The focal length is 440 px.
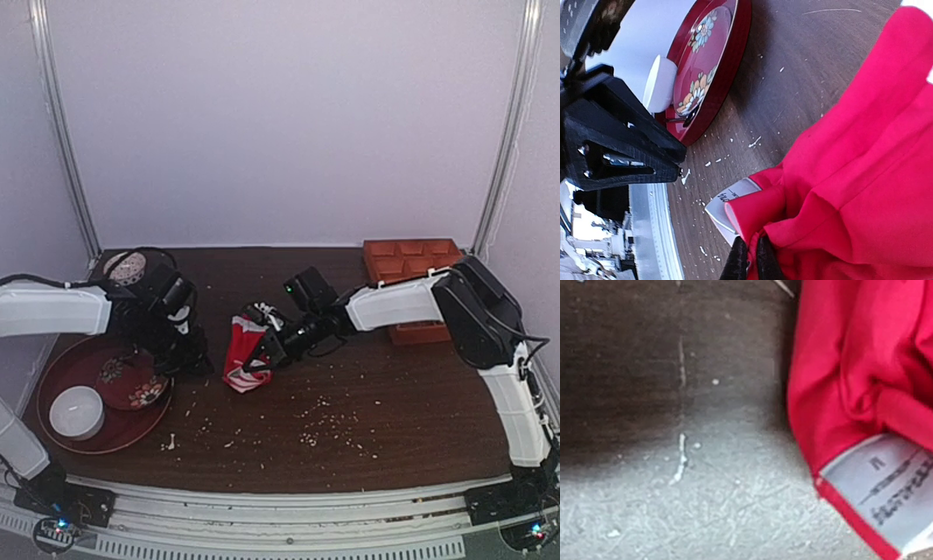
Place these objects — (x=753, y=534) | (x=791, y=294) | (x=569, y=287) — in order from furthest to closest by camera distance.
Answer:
1. (x=753, y=534)
2. (x=791, y=294)
3. (x=569, y=287)

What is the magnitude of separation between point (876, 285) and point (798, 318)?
0.03 meters

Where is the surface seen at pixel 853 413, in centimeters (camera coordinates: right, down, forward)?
(3.3, -0.2, 13.2)

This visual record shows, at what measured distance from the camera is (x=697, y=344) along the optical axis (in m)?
0.13

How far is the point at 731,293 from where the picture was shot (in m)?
0.13

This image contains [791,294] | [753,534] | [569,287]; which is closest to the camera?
[569,287]

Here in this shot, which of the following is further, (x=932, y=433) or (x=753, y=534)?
(x=753, y=534)

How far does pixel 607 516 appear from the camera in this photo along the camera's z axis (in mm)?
136

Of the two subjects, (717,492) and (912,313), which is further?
(717,492)

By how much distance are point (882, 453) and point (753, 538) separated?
0.06m

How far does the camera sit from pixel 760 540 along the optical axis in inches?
6.19

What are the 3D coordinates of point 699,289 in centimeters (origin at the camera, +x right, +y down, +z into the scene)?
(-1.4, -3.8, 12.5)

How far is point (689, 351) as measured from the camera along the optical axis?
13.0cm

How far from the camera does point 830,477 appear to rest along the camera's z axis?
130 mm

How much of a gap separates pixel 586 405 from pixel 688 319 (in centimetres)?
3.9

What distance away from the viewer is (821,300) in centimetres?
12.6

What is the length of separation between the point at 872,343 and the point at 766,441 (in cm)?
4.8

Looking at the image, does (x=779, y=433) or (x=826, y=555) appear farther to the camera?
(x=826, y=555)

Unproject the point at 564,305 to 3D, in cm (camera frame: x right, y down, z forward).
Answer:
(-5.2, -3.1, 11.4)

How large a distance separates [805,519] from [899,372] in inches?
2.61

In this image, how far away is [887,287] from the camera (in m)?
0.12

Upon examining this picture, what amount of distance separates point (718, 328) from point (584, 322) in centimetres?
4.0

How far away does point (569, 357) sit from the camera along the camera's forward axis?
0.12 m
